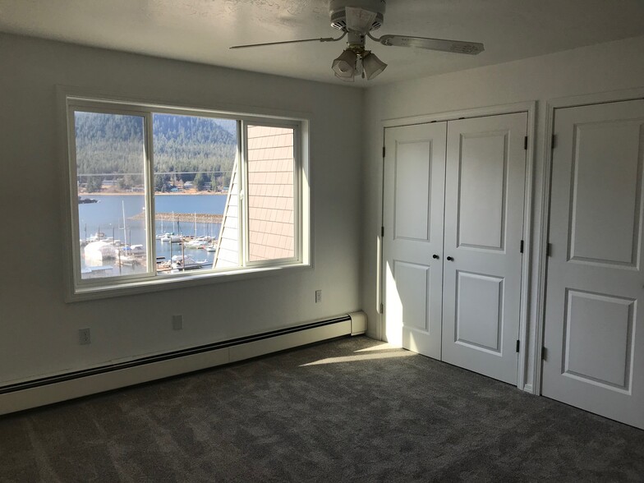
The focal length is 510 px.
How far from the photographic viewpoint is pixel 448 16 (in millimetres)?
2799

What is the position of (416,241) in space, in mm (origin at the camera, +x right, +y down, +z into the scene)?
(849, 4, 4617)

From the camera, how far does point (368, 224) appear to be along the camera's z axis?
5098 mm

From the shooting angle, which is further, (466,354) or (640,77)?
(466,354)

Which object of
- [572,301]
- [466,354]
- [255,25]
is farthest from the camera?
[466,354]

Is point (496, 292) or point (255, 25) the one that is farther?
point (496, 292)

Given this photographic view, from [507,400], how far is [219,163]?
293 centimetres

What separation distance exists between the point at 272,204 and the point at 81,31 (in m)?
2.10

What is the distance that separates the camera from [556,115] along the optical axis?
11.6 ft

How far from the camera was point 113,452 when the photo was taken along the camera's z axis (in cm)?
291

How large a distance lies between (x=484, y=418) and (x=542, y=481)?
711 mm

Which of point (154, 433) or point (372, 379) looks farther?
point (372, 379)

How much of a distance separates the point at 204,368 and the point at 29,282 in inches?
57.5

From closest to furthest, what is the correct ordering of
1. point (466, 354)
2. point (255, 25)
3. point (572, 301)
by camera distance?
point (255, 25) → point (572, 301) → point (466, 354)

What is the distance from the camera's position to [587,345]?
3.48 metres

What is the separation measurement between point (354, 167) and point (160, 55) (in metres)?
2.10

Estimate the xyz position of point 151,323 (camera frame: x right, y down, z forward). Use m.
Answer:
(-1.30, 0.63, 3.91)

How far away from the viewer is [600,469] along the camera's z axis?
9.13 ft

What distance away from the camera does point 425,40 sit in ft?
7.90

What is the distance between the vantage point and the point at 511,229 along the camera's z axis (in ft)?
12.7

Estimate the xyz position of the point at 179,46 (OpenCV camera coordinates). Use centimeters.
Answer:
(-97, -132, 347)

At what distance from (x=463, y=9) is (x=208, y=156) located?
238 cm

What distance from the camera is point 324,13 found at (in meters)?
2.74
